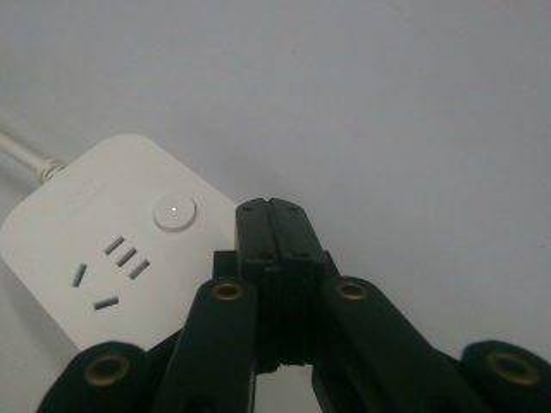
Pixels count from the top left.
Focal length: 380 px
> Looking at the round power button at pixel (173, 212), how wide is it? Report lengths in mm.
Approx. 14 mm
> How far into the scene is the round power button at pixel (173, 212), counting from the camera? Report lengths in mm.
Approx. 130 mm
